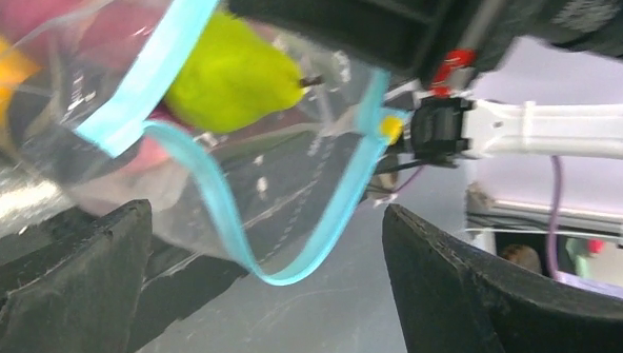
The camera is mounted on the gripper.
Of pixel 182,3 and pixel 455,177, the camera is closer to pixel 182,3.
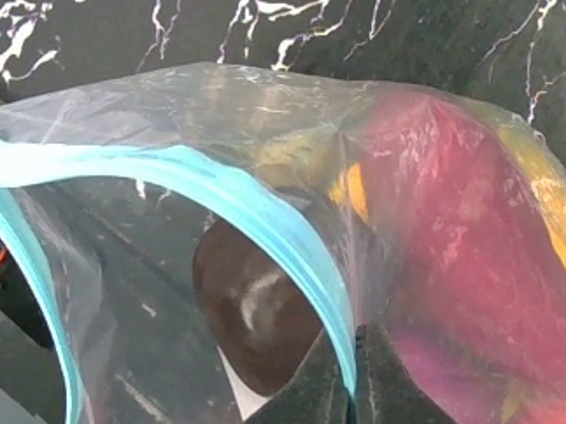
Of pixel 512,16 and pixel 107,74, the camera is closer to pixel 512,16.
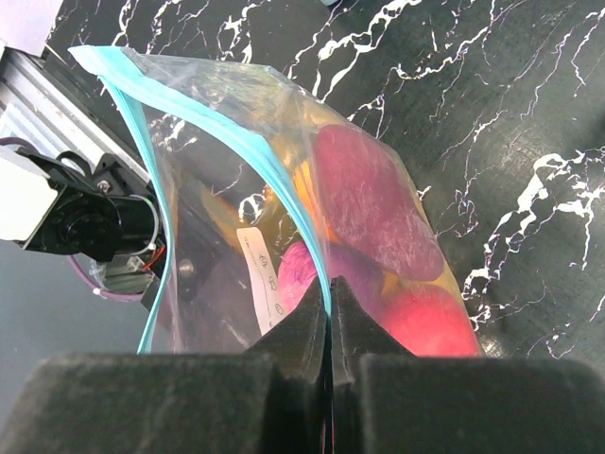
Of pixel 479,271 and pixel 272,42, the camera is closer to pixel 479,271.
